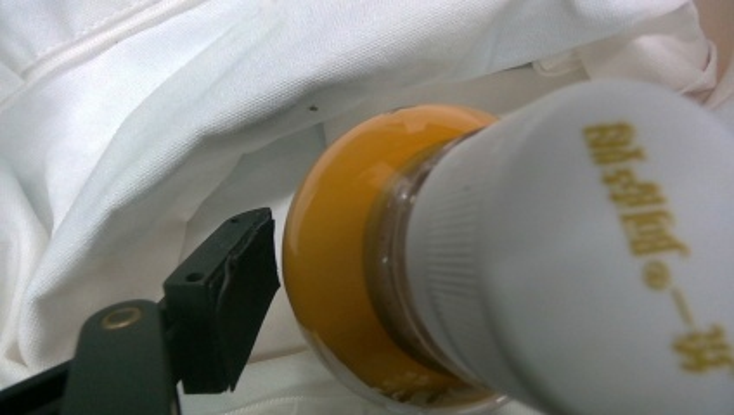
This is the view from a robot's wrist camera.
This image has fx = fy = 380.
(1) How far away from the viewer does point (286, 139) sit?
Options: 7.6 inches | 4.3 inches | 2.5 inches | 13.3 inches
Solution: 7.6 inches
(2) what is the distance from camera to point (153, 47) minus the distance to point (374, 177)
Options: 6.3 inches | 29.0 inches | 2.9 inches | 13.5 inches
Solution: 2.9 inches
(3) Has point (89, 163) got more than 3.7 inches of space between it and the camera?
Options: No | Yes
Solution: Yes
(4) Which sits in front relative to the camera, point (184, 287) or point (61, 82)?
Options: point (184, 287) | point (61, 82)
Solution: point (184, 287)
(5) Find the distance between point (373, 194) and the camera.
Options: 11.1 inches | 5.9 inches | 3.2 inches | 20.7 inches
Solution: 3.2 inches
(6) Distance, point (61, 82) to point (374, 177)?
Options: 2.8 inches | 6.0 inches
Solution: 6.0 inches
